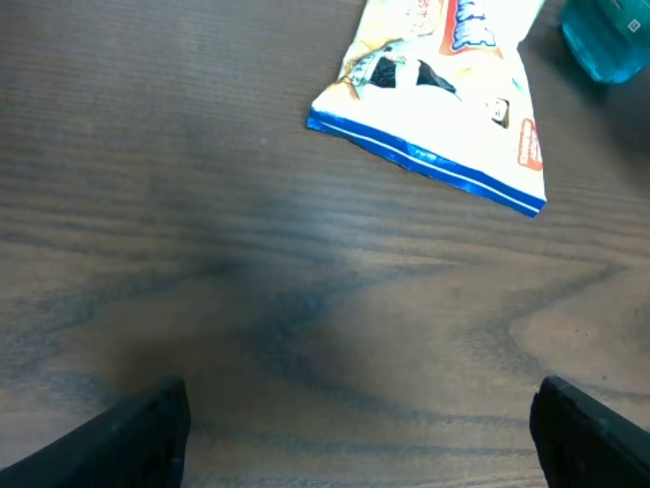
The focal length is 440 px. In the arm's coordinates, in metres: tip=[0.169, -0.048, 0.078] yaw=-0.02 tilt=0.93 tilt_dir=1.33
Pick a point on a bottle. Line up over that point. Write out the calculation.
Bottle: pixel (615, 29)
Spot straight below the gripper: (289, 424)
Gap right in the image ≈ 0.199 m
Gap up in the image ≈ 0.254 m
Image right, in the arm's axes = (cos(yaw), sin(yaw)) = (cos(-0.02), sin(-0.02)) = (1.000, -0.020)
Image up, in the arm's axes = (-sin(yaw), cos(yaw)) = (0.020, 1.000)
Move = gap right * image right + gap up * image up = 0.199 * (1.000, -0.020) + 0.254 * (0.020, 1.000) = (0.204, 0.250) m
Goal = tip + move = (0.169, -0.048) + (0.204, 0.250) = (0.373, 0.202) m
Distance to move = sqrt(0.204^2 + 0.250^2) = 0.323 m
Lined up already (within 0.02 m)? 0.323 >= 0.02, so no
